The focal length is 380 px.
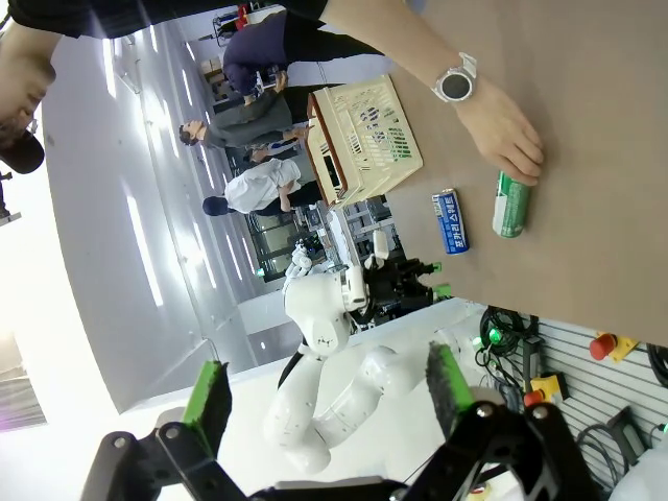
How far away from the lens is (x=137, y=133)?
3544mm

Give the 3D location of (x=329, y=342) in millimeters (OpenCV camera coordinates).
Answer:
(-11, 177, 775)

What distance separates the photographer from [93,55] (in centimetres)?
266.7

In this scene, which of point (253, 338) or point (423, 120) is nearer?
point (423, 120)

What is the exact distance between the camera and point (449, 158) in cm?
73.6

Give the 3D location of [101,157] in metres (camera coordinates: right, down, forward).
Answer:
(-1.937, -0.846, 2.629)

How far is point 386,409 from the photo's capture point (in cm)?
200.1

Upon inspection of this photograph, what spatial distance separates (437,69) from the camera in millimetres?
426

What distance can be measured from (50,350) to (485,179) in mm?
2470

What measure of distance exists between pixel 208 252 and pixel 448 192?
189.98 inches

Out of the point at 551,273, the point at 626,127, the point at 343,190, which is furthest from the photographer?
the point at 343,190

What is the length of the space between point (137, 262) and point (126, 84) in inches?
84.79

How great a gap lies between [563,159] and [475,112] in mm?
134

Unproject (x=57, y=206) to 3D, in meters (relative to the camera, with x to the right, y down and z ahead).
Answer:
(-1.734, -0.330, 1.889)

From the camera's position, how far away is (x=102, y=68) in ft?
9.370

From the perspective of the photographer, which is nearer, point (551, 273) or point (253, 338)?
point (551, 273)

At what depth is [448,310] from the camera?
7.081 ft

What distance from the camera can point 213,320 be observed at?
4.463m

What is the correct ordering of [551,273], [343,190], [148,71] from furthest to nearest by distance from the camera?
[148,71] → [343,190] → [551,273]

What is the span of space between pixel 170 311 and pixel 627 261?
3.535m

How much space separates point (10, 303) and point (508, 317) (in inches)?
105.02

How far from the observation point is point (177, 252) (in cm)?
397.1

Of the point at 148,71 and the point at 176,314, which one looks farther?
the point at 148,71
